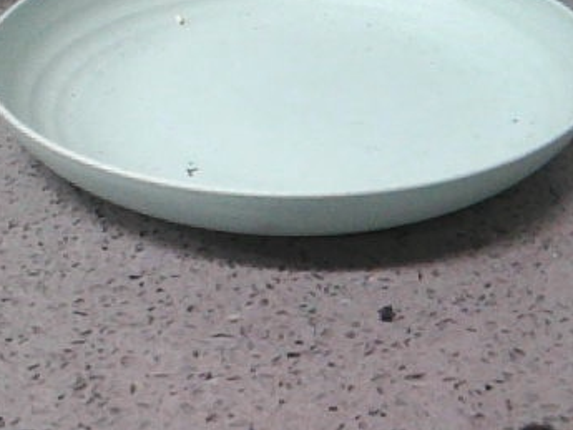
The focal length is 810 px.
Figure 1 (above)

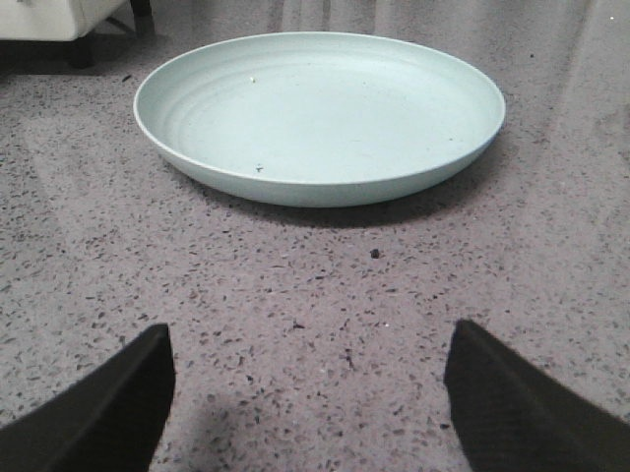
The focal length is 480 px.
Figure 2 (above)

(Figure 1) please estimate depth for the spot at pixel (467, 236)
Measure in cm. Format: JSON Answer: {"result_cm": 23.0}
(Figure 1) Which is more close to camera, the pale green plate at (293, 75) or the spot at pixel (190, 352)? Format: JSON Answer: {"result": "spot at pixel (190, 352)"}
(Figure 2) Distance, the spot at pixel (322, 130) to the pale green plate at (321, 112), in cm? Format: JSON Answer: {"result_cm": 2.4}
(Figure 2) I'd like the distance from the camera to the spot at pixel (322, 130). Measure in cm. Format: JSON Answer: {"result_cm": 28.5}
